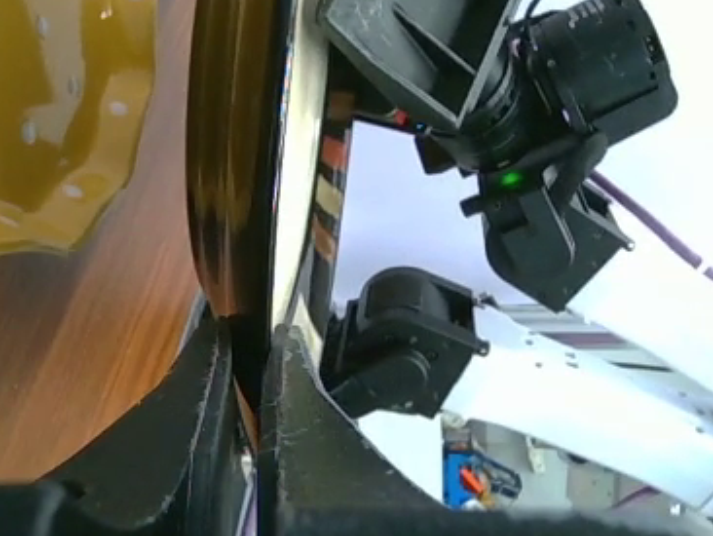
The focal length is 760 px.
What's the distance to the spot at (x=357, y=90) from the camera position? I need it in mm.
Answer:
316
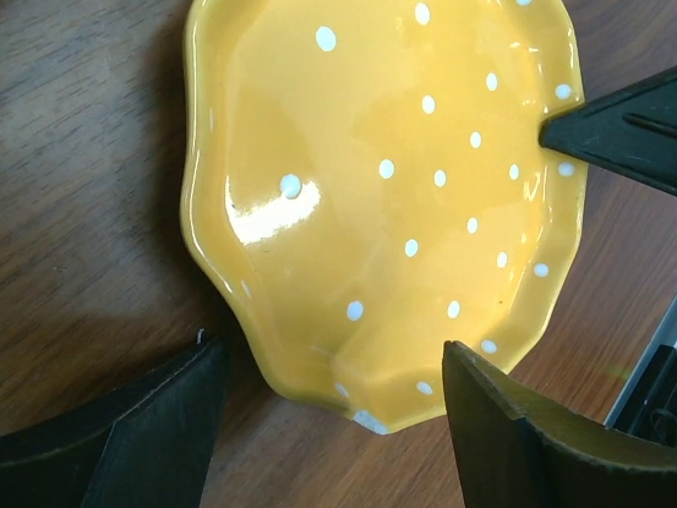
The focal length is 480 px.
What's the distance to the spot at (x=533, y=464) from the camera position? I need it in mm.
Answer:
73
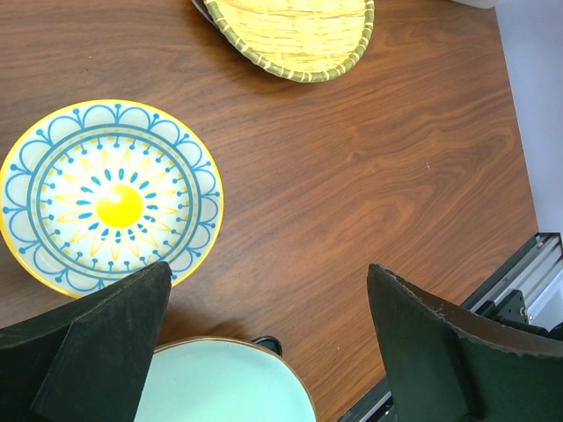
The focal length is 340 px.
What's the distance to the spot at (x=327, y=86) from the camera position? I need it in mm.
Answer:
362
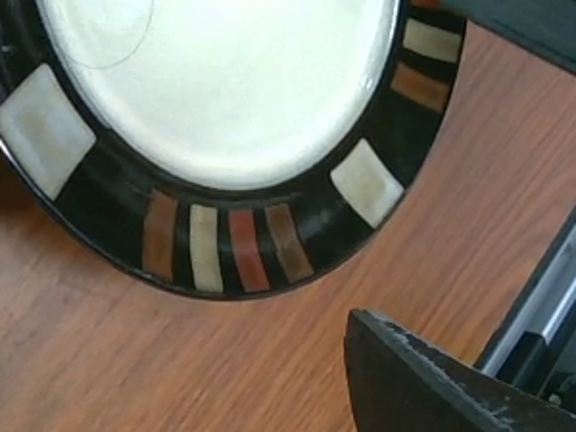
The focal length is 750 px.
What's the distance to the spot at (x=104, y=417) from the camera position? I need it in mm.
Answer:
240
